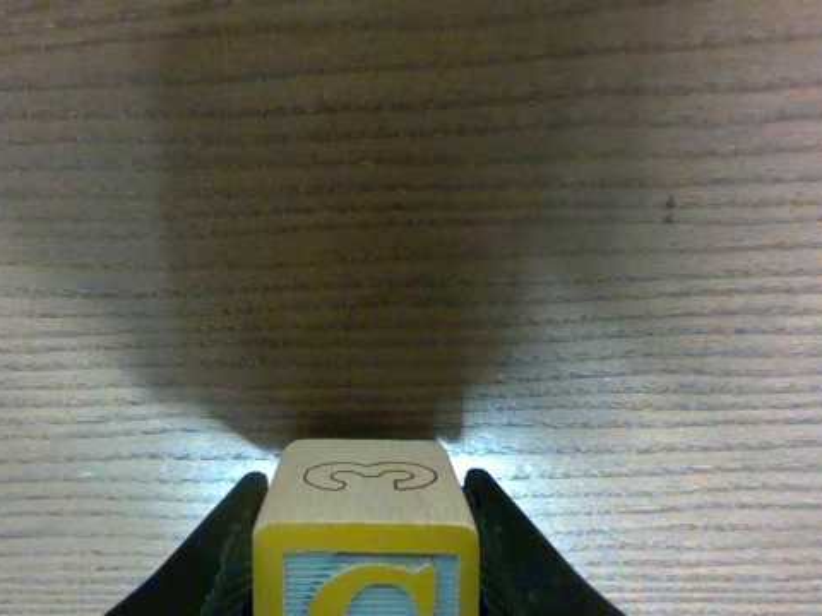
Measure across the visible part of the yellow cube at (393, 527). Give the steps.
Physical size ≈ 3.0 cm
Edge pixels: (256, 527), (475, 527)
Size in pixels = 475 − 256 = 219 px
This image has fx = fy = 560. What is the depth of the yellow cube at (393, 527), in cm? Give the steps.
Distance from the camera = focal length × physical size / size in pixels = 560 × 3.0 / 219 = 7.7 cm
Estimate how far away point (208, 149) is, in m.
0.09
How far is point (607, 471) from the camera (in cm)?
10.9
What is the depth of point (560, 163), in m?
0.09
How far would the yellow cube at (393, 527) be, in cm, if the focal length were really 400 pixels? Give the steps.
Distance from the camera = focal length × physical size / size in pixels = 400 × 3.0 / 219 = 5.5 cm
